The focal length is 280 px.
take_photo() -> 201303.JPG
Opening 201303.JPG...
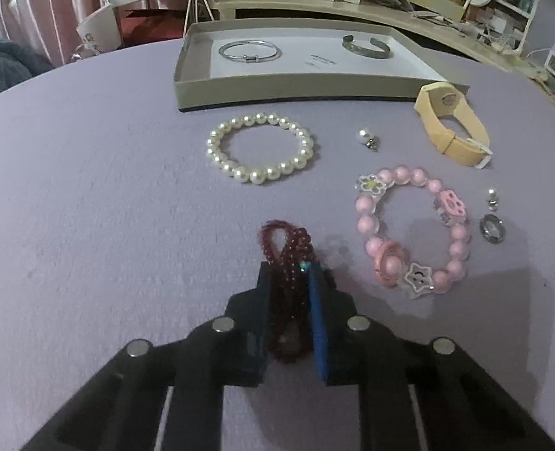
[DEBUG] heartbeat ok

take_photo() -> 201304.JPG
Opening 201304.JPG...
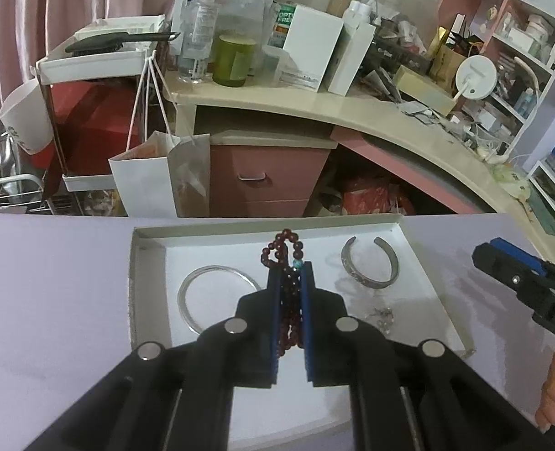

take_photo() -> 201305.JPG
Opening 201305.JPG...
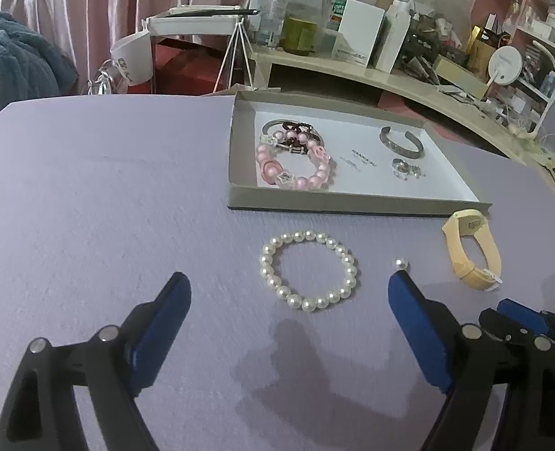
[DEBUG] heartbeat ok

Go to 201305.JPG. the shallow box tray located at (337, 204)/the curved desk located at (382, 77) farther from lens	the curved desk
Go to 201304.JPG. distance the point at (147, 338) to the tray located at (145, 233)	0.091 metres
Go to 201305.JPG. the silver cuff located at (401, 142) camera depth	0.363 metres
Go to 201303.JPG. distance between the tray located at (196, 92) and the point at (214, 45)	0.157 metres
